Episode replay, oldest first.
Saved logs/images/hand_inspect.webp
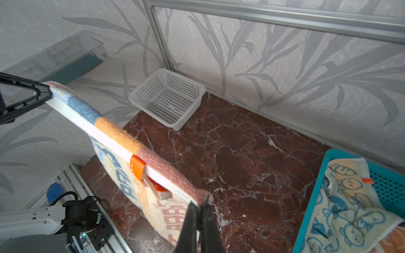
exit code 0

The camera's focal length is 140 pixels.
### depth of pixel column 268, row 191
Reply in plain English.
I'd say 0.515 meters.

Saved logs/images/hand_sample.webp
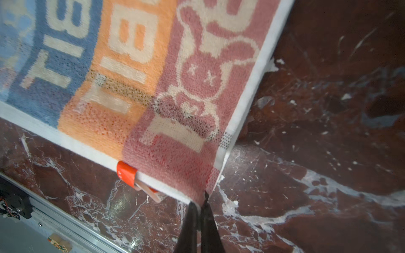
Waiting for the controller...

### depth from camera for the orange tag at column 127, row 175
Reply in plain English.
The depth is 0.095 meters.

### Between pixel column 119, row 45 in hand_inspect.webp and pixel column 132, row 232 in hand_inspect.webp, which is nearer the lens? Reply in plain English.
Pixel column 132, row 232 in hand_inspect.webp, by the look of it.

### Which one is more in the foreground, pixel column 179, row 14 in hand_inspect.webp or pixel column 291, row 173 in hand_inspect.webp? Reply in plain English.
Pixel column 291, row 173 in hand_inspect.webp is closer to the camera.

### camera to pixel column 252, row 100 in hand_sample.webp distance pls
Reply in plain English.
Roughly 0.109 meters.

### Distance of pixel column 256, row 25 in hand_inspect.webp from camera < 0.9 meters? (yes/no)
yes

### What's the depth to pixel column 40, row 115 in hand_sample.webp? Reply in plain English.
Maybe 0.110 meters.

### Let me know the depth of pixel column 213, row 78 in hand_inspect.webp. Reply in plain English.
It's about 0.771 meters away.

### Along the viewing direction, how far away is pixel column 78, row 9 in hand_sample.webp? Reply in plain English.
0.112 meters, roughly.

